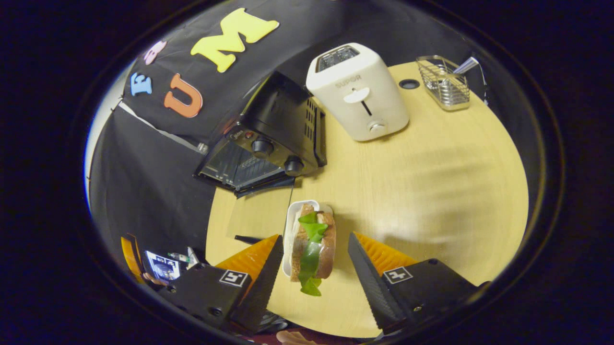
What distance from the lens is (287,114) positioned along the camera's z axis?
256mm

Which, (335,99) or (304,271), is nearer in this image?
(304,271)

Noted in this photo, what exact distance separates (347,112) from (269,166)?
0.830ft

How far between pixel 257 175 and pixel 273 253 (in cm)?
32.9

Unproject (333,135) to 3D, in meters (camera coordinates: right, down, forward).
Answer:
(0.058, -0.109, 0.351)

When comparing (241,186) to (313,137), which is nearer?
(313,137)

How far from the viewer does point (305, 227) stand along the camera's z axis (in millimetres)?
135

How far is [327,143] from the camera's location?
34.7 centimetres

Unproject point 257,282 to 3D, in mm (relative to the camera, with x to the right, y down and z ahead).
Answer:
(-30, 70, 66)

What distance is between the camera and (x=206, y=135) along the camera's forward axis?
818 millimetres

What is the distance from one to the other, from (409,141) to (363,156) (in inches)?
3.91

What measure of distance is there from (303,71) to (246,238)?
2.144 feet

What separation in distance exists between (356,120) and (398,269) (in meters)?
0.24

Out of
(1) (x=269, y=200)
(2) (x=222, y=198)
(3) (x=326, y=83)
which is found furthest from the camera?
(2) (x=222, y=198)

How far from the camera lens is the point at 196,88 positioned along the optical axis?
496mm

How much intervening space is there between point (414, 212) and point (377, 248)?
0.12 metres

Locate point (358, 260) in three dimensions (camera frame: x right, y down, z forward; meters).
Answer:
(0.040, 0.077, 0.102)

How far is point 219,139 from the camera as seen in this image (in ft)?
0.72

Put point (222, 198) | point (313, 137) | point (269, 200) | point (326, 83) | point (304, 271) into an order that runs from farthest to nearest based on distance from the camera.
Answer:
1. point (222, 198)
2. point (269, 200)
3. point (313, 137)
4. point (326, 83)
5. point (304, 271)

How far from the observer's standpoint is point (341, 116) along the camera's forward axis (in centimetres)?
22.8

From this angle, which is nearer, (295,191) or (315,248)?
(315,248)

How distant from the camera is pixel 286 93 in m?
0.27

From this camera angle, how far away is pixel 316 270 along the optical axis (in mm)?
116
